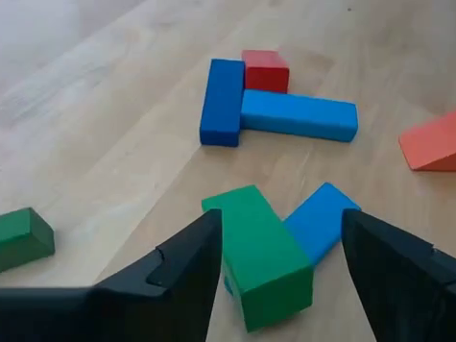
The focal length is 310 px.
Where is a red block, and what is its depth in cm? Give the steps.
Pixel: (268, 72)
Edge pixels: (246, 71), (288, 71)
Size in pixels = 288 - 246 = 42 px
Real size ≈ 2.9 cm
Distance = focal length × real size / size in pixels = 310 × 2.9 / 42 = 21.4 cm
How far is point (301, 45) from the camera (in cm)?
27.1
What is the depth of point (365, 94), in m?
0.239
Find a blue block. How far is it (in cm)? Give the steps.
Pixel: (280, 112)
Edge pixels: (242, 108), (357, 123)
Size in pixels = √((357 - 242)² + (123 - 108)²) = 116 px
Real size ≈ 7.5 cm
Distance = focal length × real size / size in pixels = 310 × 7.5 / 116 = 20.0 cm
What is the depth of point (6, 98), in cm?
20.9
